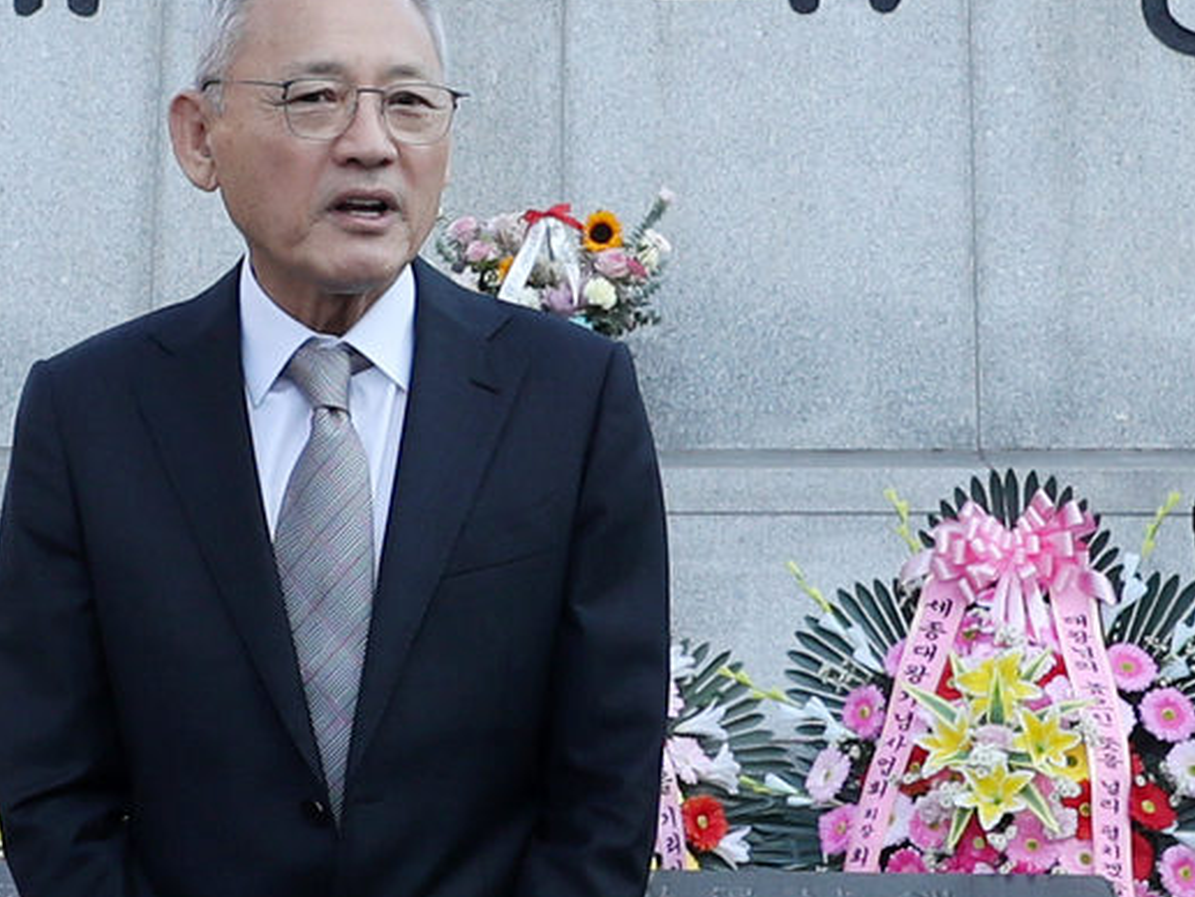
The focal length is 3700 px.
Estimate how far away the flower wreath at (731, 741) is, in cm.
608.6
